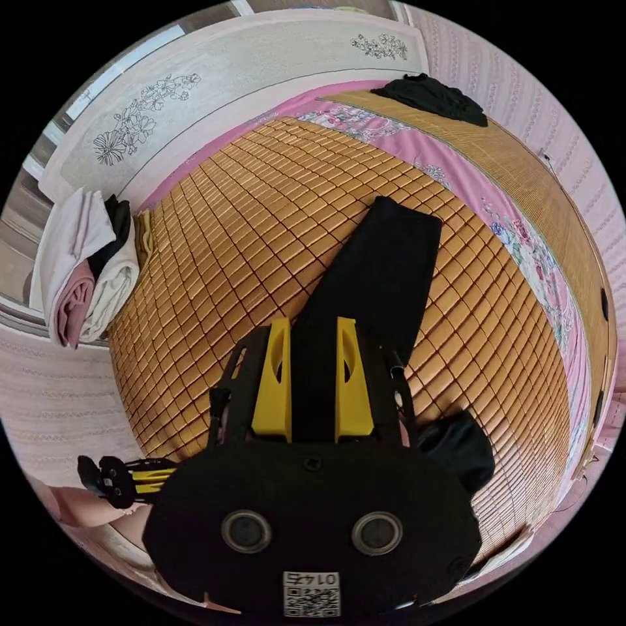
| the spot at pixel (417, 394) depth estimate | 151 mm |
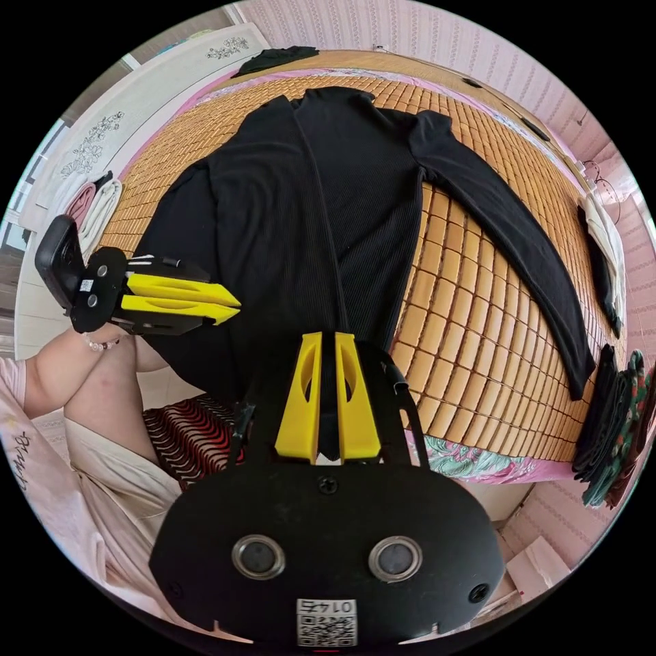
| the spot at pixel (413, 226) depth estimate | 167 mm |
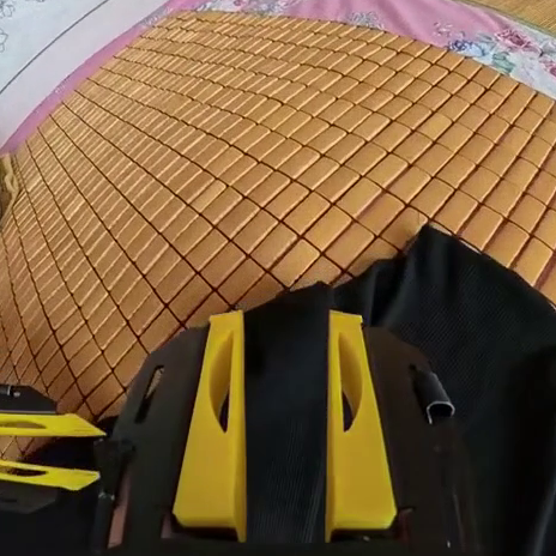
| the spot at pixel (525, 119) depth estimate | 243 mm |
